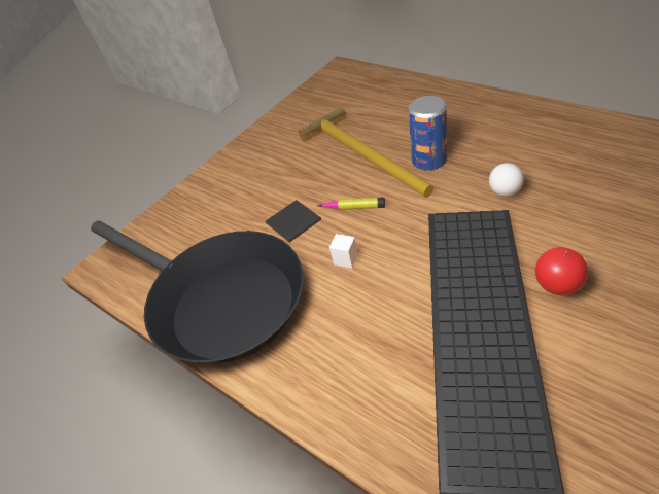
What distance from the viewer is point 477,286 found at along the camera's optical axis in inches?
26.83

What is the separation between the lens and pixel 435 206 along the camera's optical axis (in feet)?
2.71

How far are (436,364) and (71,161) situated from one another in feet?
7.39

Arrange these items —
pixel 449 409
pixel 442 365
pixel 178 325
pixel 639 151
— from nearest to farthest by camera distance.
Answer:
pixel 449 409 → pixel 442 365 → pixel 178 325 → pixel 639 151

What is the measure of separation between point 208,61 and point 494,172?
1.83 m

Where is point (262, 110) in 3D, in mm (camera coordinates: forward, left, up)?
(2352, 325, 660)

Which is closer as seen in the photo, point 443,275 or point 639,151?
point 443,275

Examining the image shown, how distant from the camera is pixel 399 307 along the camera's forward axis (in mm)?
699

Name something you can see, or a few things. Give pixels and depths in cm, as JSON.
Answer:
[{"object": "keyboard", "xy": [486, 362], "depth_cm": 60.2}, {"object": "hammer", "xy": [363, 150], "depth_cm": 92.8}, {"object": "marker", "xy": [355, 203], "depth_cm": 84.1}, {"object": "can", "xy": [428, 132], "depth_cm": 82.2}]

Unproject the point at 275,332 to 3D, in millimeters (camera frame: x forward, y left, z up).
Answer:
(660, 73, -117)

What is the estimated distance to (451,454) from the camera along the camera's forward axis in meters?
0.53

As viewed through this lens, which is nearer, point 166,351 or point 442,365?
point 442,365

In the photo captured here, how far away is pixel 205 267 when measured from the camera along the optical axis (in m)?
0.81

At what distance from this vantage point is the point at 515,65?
7.367 ft

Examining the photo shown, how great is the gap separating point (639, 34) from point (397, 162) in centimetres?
208.8

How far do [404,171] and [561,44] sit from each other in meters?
1.95

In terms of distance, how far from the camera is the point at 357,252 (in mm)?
777

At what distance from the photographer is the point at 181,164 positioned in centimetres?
216.0
